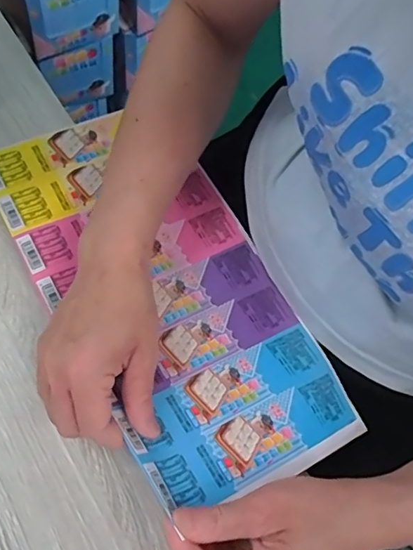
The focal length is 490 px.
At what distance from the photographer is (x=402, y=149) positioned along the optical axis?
0.839 ft

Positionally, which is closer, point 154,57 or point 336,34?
point 336,34

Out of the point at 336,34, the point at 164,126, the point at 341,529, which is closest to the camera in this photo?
the point at 336,34

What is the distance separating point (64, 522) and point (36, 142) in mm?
302

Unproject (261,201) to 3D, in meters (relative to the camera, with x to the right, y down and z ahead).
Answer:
(0.043, -0.059, 0.405)

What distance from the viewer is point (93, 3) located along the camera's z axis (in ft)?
2.45

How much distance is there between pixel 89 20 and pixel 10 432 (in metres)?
0.67

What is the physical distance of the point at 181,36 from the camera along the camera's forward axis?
0.35 metres

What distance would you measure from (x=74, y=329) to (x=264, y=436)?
148 millimetres

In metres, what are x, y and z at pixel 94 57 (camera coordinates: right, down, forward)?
(-0.192, -0.368, 0.836)

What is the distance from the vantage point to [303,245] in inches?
14.68

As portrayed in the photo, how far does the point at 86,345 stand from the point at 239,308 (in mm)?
145

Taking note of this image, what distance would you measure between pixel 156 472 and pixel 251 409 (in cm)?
8.5

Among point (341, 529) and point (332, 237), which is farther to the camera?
point (332, 237)

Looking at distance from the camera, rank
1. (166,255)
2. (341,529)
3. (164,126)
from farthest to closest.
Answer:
1. (166,255)
2. (164,126)
3. (341,529)

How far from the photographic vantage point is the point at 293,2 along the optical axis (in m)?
0.26

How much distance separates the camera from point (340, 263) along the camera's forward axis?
13.86 inches

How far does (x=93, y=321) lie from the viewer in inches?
11.29

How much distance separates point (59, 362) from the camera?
0.28 meters

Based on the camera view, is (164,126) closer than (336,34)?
No

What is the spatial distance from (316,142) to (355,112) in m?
0.04

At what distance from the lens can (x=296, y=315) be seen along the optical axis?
0.39 metres

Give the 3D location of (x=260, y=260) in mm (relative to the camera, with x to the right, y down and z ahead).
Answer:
(43, -11, 408)
